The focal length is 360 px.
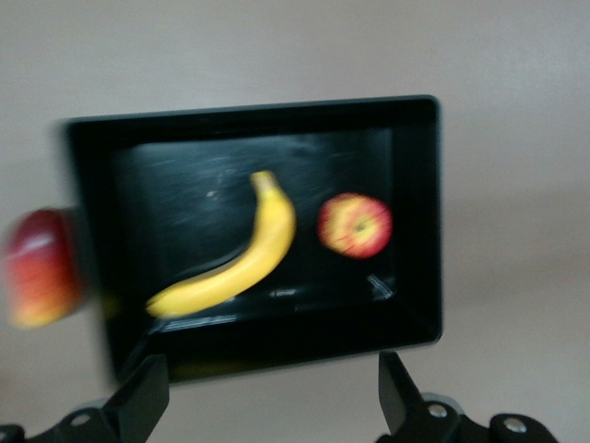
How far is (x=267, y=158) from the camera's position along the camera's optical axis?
39.4 centimetres

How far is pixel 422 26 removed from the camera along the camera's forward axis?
39.4 centimetres

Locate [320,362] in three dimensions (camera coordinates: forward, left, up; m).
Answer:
(0.351, -0.022, -0.135)

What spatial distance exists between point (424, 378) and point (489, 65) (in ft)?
1.334

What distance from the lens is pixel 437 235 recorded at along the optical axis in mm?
345

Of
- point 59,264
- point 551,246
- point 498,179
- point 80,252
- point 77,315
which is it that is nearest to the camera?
point 59,264

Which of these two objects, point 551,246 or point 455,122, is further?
point 551,246

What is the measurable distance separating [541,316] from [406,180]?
30.4 centimetres

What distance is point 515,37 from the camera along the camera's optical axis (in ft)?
1.352

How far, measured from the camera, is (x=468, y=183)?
43.7 centimetres

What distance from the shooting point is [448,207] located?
1.441 feet

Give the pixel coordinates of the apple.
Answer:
(355, 224)

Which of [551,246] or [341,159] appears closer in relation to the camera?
[341,159]

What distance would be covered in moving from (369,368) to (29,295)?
394 millimetres

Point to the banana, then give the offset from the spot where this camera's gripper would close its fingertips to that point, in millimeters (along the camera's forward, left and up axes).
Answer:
[235,268], offset (214, 56, 17)

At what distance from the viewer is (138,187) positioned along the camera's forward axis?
381 mm

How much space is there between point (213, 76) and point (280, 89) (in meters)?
0.072

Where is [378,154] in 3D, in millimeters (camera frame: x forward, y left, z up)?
(411, -93, 82)

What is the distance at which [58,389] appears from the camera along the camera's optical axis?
41.5 centimetres

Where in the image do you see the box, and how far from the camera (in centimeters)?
(429,212), 35.3 centimeters
